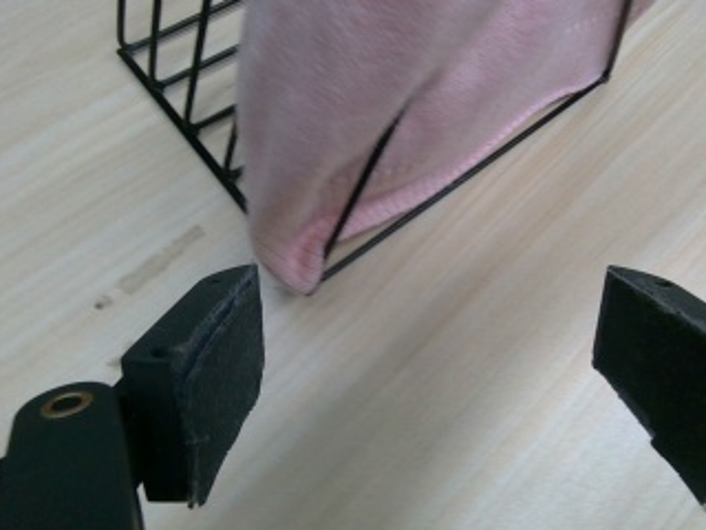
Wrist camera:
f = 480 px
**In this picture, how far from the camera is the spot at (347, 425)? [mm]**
175 millimeters

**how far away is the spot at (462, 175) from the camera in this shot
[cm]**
21.9 centimeters

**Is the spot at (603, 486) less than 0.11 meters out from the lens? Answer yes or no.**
No

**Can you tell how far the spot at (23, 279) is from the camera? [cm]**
19.7 centimeters

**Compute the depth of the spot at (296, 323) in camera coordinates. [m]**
0.191 meters

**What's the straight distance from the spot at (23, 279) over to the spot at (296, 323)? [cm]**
11.0 centimeters

